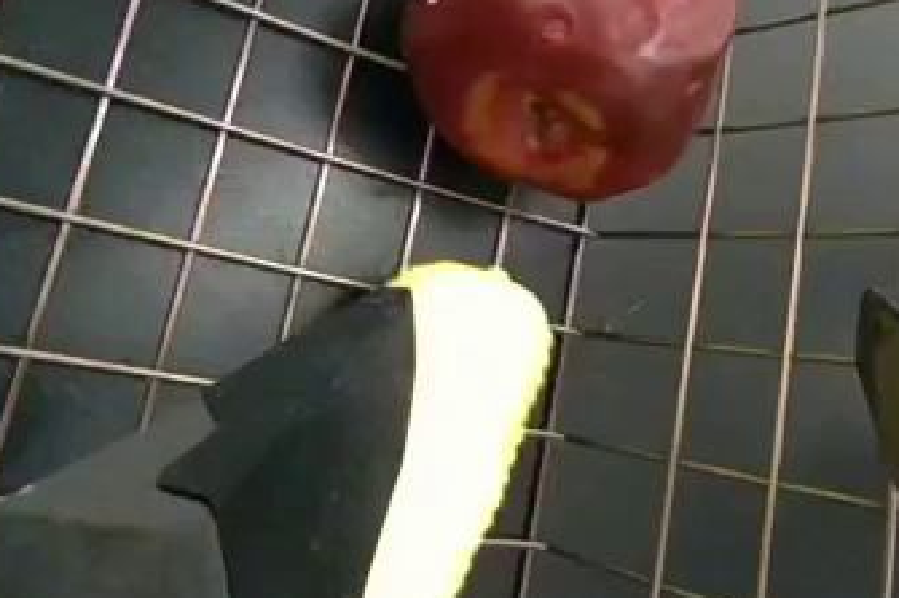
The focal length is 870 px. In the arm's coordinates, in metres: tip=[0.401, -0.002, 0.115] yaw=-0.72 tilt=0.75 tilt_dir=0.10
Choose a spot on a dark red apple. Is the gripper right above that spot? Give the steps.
Dark red apple: at (572, 4)
Where the gripper would land: (348, 336)
Offset right in the image ≈ 0.018 m
Offset up in the image ≈ 0.064 m
Image right, in the arm's axes = (cos(yaw), sin(yaw)) = (cos(-0.72), sin(-0.72)) = (0.752, -0.659)
Image up, in the arm's axes = (-sin(yaw), cos(yaw)) = (0.659, 0.752)
Move = offset right · image right + offset up · image up = 0.018 · (0.752, -0.659) + 0.064 · (0.659, 0.752) = (0.056, 0.036) m
New position = tip + move = (0.401, -0.002) + (0.056, 0.036) = (0.457, 0.034) m
Distance to move = √(0.056² + 0.036²) = 0.067 m
Lined up (within 0.02 m)? 0.067 ≥ 0.02, so no
